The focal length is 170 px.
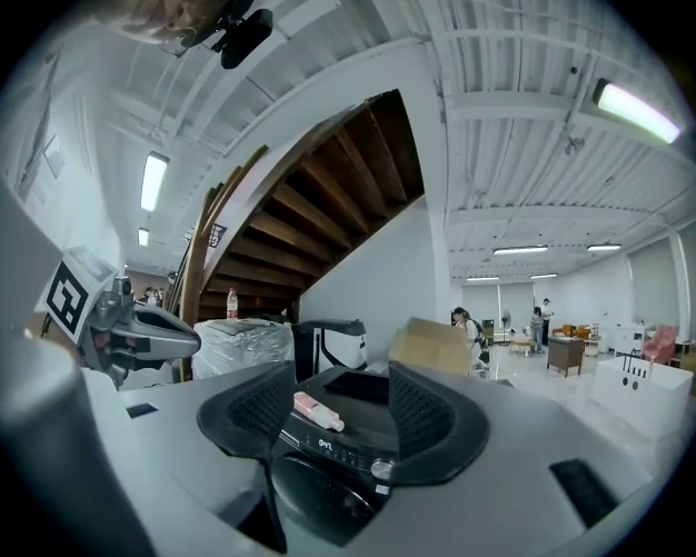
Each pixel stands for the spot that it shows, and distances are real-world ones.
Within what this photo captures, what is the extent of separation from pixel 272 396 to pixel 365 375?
90.3 cm

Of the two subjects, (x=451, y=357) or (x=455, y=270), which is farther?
(x=455, y=270)

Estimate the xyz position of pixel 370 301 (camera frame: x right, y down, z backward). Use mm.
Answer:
(255, 262, -1855)

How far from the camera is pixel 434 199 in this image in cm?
157.8

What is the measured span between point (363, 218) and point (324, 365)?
148.0 cm

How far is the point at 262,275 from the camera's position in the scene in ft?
5.220

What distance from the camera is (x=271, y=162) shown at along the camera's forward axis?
109.8 cm

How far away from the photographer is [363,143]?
1020mm

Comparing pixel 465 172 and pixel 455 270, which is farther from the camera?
pixel 455 270

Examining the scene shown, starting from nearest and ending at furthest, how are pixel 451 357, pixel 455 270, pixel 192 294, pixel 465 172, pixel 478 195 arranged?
pixel 451 357 → pixel 192 294 → pixel 465 172 → pixel 478 195 → pixel 455 270

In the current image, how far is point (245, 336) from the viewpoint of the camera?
0.789 m

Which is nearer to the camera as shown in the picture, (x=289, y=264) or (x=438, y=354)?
(x=438, y=354)

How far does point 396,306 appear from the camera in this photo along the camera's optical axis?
1746 millimetres

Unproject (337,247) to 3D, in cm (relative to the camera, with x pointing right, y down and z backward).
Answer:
(-12.2, -36.0, -191.3)

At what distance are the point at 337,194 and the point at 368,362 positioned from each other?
171.4 centimetres

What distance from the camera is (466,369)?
85.4 centimetres

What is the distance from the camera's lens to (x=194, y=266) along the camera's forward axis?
3.921 ft

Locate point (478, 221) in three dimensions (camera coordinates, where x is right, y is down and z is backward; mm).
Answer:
(1824, -790, -1942)

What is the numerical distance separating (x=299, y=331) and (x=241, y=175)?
1.453 meters

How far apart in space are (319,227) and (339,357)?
1.150m

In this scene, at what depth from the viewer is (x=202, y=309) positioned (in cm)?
139.1

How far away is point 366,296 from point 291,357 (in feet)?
3.521

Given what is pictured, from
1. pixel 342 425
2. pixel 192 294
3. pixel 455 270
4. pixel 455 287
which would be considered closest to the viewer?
pixel 342 425
